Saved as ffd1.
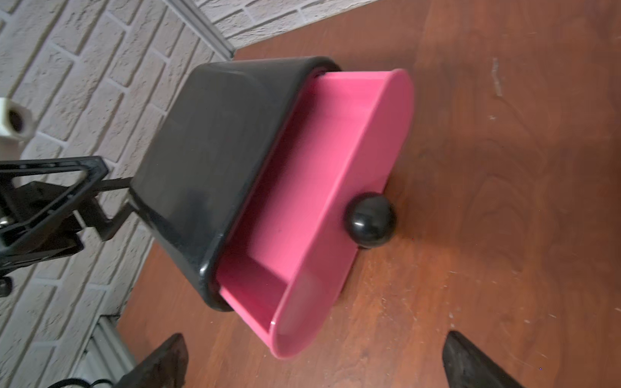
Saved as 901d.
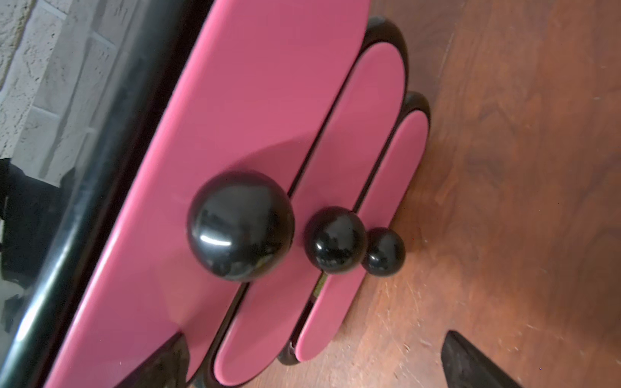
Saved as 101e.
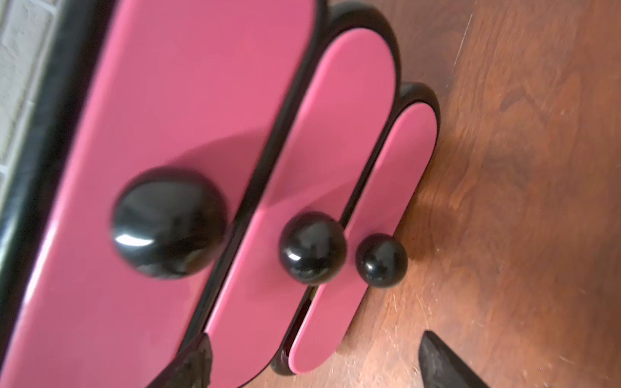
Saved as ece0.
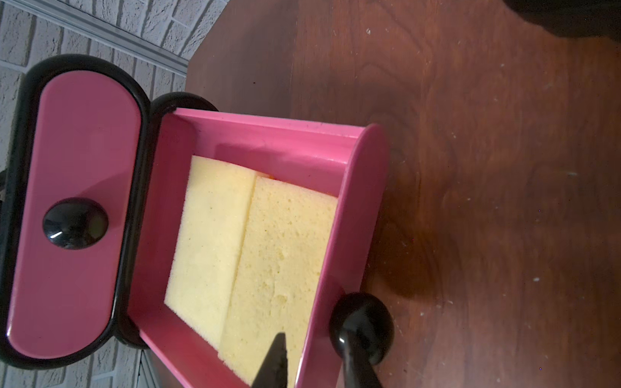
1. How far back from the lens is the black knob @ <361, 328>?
Around 10.6 centimetres.
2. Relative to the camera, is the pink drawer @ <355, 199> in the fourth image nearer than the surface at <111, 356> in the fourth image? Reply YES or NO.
YES
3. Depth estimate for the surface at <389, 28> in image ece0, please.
I'd say 17.6 centimetres.
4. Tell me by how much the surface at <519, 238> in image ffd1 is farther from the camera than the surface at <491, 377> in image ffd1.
Depth difference is 15.2 centimetres.
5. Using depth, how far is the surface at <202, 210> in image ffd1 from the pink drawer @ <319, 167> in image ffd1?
It comes to 9.3 centimetres.
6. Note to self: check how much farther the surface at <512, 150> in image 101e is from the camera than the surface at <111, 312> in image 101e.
The surface at <512, 150> in image 101e is 5.9 centimetres farther back.
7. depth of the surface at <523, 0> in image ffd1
I'd say 30.3 centimetres.
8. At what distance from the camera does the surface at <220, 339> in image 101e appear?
The camera is 11.5 centimetres from the surface at <220, 339> in image 101e.
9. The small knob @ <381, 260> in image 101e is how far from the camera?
It's about 14.2 centimetres away.
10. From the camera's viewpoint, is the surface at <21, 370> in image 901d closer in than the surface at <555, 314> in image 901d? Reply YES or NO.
YES
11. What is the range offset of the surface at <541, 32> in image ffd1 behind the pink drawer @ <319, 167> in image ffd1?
Approximately 8.2 centimetres.
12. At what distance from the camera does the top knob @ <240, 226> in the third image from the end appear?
Looks like 6.8 centimetres.
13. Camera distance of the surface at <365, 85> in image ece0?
The surface at <365, 85> in image ece0 sits about 18.7 centimetres away.
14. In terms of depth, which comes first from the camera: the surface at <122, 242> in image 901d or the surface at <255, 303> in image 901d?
The surface at <122, 242> in image 901d sits closer.
